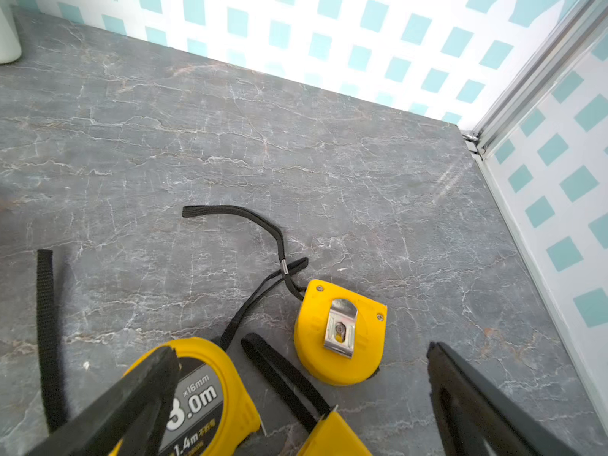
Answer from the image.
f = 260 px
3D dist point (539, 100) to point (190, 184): 47.3 cm
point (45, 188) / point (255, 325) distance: 19.3 cm
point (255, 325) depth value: 17.6 cm
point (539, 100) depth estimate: 36.1 cm
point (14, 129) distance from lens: 21.8 cm
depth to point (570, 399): 19.7 cm
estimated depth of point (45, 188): 19.5 cm
